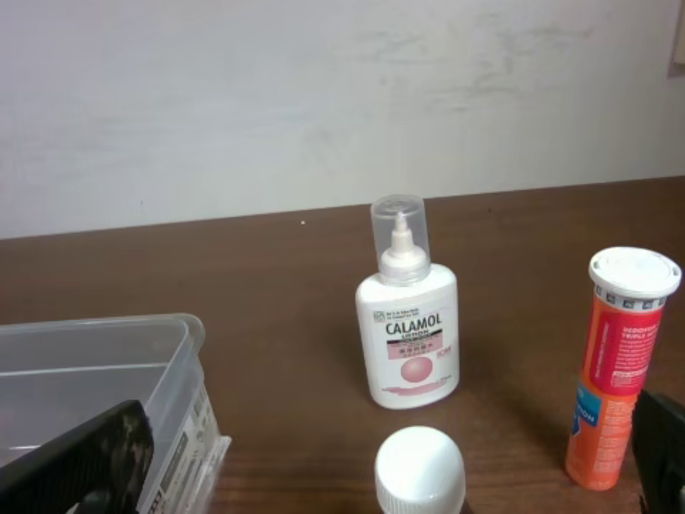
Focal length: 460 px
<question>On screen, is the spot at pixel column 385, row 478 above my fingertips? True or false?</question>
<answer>false</answer>
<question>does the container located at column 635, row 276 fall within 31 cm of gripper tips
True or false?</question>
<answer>true</answer>
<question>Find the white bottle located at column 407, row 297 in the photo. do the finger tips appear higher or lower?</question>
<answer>lower</answer>
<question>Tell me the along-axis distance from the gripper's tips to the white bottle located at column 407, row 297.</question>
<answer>16.4 cm</answer>
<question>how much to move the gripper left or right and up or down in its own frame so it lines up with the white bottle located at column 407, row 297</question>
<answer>right: 1.9 cm, down: 6.3 cm</answer>
